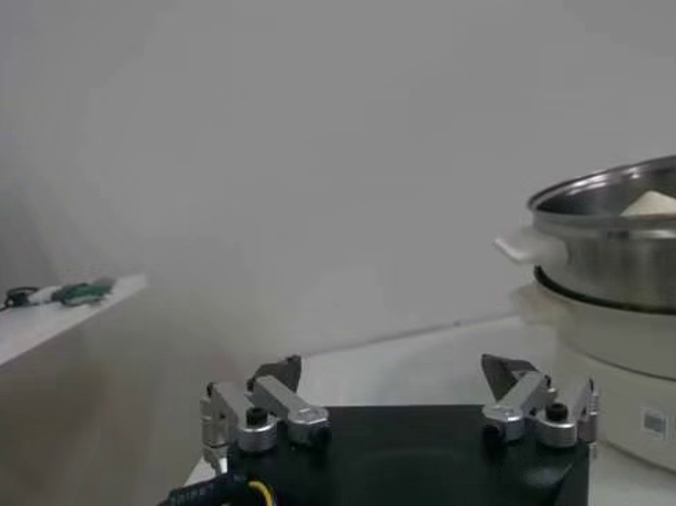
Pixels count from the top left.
Operator: I'd like the distance from the camera to point (0, 127).
Robot: Around 0.761 m.
Operator: I'd like the distance from the camera to the steamer at (668, 253).
Robot: Around 0.297 m.
Operator: I'd like the distance from the camera to point (197, 385).
Robot: Around 0.836 m.
